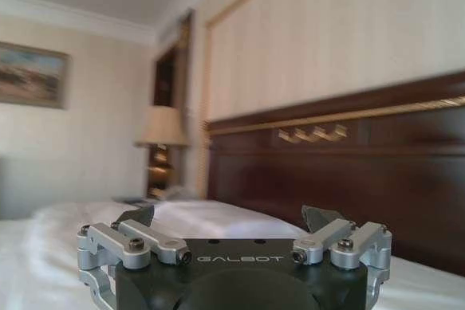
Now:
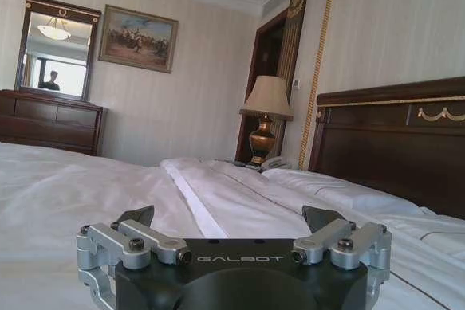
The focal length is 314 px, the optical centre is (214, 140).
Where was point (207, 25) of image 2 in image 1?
[101, 57]
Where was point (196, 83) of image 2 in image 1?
[94, 117]
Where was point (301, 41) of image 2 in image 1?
[191, 70]
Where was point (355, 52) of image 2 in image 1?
[233, 80]
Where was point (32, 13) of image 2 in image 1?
out of view
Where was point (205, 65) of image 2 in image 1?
[103, 98]
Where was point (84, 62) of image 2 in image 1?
out of view
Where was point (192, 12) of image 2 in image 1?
[84, 44]
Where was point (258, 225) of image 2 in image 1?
[64, 299]
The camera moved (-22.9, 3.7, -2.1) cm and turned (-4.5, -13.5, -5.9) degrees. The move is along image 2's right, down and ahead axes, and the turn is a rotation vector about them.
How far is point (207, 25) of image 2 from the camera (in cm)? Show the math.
In image 1: (101, 57)
Lens distortion: small
Without the rotation = (101, 57) rotated by (4.5, 13.5, 5.9) degrees = (187, 28)
Parallax in x = 187 − 207 = -20 px
Pixels from centre = 187 − 214 = -27 px
Depth = (focal length × move right − pixels from centre × move ahead) ÷ parallax = (314 × (-22.9) − (-27) × (-2.1)) ÷ (-20) = (-7190.6 − 56.7) ÷ (-20) = -7247.3 ÷ (-20) = 362.4 cm
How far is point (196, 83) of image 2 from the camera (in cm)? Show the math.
In image 1: (94, 117)
Lens distortion: small
Without the rotation = (94, 117) rotated by (4.5, 13.5, 5.9) degrees = (176, 86)
Parallax in x = 176 − 196 = -20 px
Pixels from centre = 176 − 214 = -38 px
Depth = (focal length × move right − pixels from centre × move ahead) ÷ parallax = (314 × (-22.9) − (-38) × (-2.1)) ÷ (-20) = (-7190.6 − 79.8) ÷ (-20) = -7270.4 ÷ (-20) = 363.5 cm
